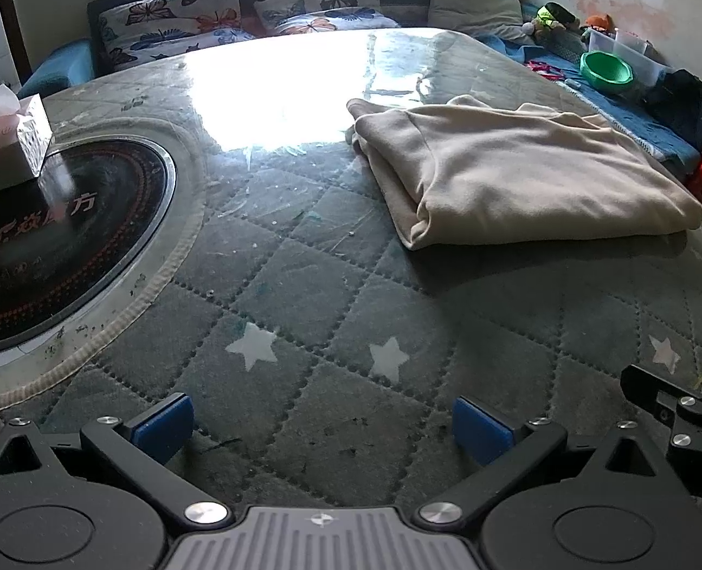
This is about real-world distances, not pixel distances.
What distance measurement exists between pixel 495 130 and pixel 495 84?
0.187m

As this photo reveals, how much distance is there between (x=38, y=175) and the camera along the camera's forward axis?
0.274 metres

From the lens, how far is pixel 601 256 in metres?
0.220

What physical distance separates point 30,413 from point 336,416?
0.145m

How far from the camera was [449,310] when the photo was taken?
188mm

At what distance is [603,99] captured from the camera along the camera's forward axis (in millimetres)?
1299

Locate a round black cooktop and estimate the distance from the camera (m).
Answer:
(45, 249), 0.212 m

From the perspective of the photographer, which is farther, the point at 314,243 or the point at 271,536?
the point at 314,243

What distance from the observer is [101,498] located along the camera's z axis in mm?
54

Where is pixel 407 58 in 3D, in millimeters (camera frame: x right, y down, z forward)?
(75, -286, 447)

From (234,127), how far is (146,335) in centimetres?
20.2

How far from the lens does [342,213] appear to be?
23.1cm

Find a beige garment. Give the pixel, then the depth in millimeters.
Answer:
(511, 173), 237 millimeters

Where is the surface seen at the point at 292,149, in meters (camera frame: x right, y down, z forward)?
(-0.041, -0.099, 0.278)

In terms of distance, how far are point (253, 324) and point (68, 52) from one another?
5.341 ft

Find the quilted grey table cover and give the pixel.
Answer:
(311, 298)

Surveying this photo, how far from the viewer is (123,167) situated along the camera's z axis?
270 mm

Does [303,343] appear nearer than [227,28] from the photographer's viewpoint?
Yes

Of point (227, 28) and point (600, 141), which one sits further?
point (227, 28)

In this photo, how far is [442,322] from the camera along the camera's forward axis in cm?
18.3
